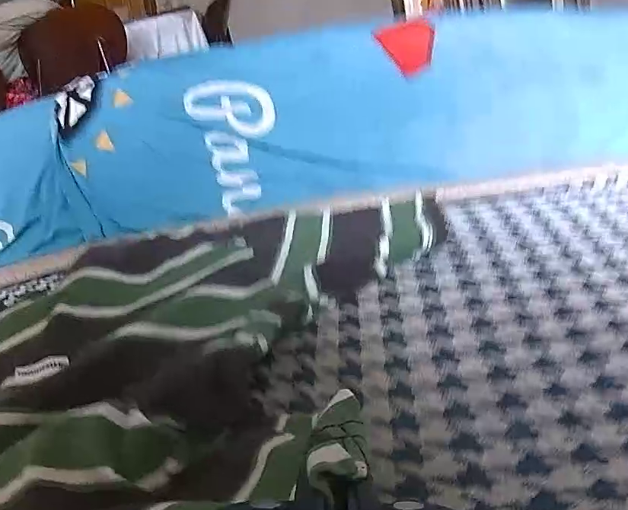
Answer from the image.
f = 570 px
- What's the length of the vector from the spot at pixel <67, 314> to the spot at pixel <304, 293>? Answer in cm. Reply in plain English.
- About 16.7cm, straight-line.
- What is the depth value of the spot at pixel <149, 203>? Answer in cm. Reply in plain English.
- 52.9cm, roughly.
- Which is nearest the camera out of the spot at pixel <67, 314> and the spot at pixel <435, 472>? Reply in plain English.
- It looks like the spot at pixel <435, 472> is nearer.
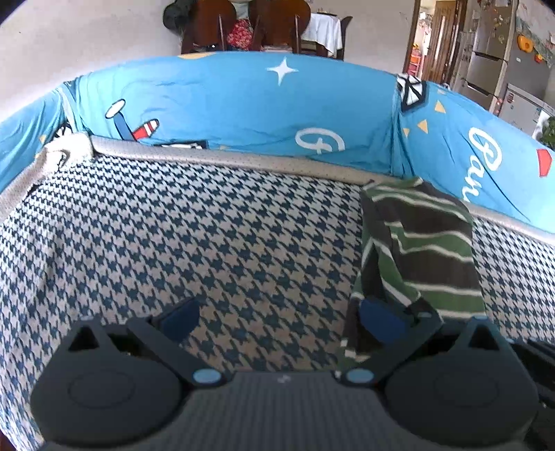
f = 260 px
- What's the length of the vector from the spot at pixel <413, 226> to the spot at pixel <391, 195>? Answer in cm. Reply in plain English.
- About 4.7cm, straight-line.
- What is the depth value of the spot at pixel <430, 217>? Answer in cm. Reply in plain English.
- 28.2cm, roughly.
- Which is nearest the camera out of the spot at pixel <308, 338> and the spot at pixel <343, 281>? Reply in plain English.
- It looks like the spot at pixel <308, 338> is nearer.
